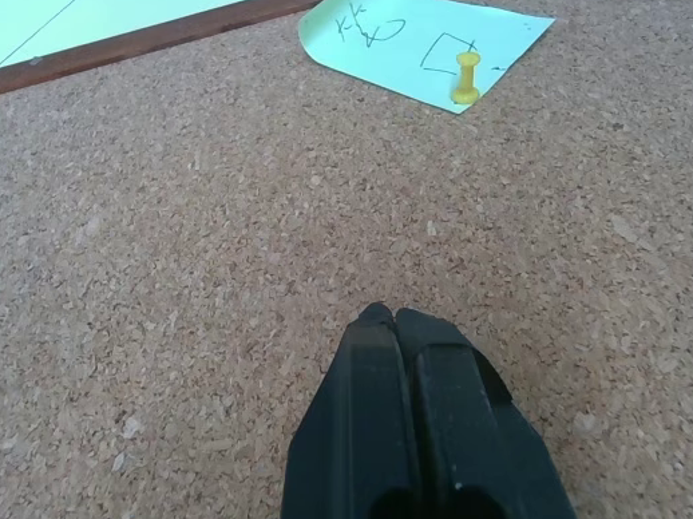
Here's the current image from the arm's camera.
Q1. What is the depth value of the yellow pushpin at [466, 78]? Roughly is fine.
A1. 15 cm.

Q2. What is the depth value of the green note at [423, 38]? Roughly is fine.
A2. 18 cm.

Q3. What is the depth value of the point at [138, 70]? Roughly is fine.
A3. 20 cm.

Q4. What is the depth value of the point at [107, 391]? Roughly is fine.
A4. 11 cm.

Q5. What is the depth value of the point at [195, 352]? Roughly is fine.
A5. 11 cm.

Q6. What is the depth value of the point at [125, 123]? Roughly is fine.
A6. 18 cm.

